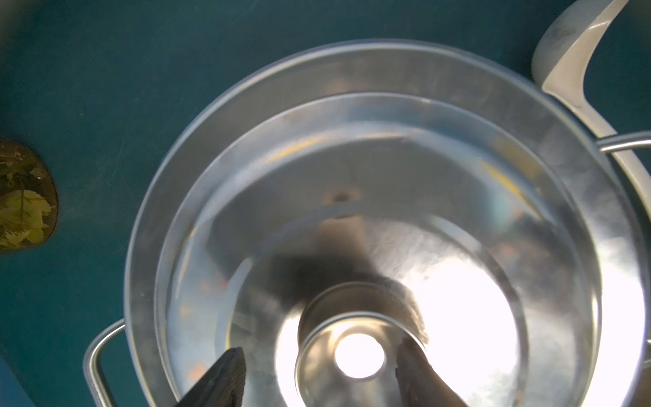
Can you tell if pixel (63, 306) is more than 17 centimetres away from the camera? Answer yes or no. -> yes
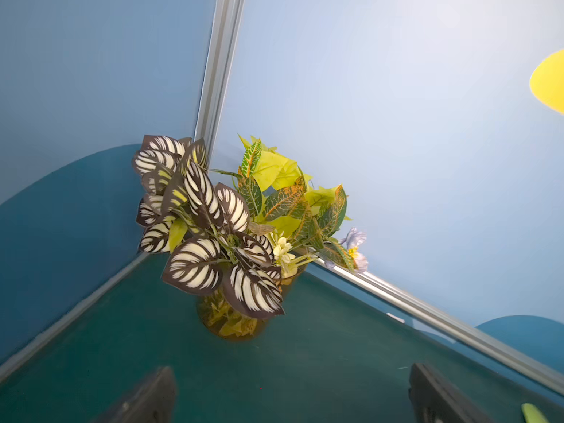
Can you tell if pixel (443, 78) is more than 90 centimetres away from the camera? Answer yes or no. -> no
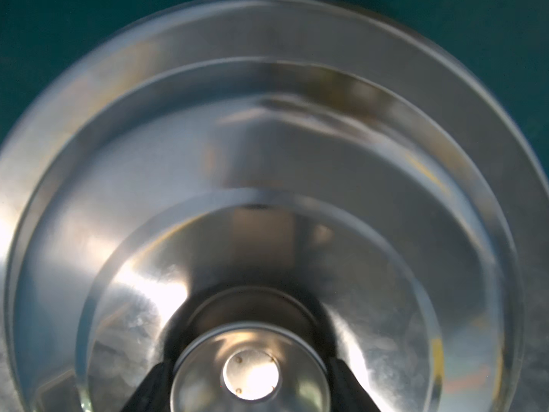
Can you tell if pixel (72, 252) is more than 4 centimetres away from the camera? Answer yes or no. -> yes
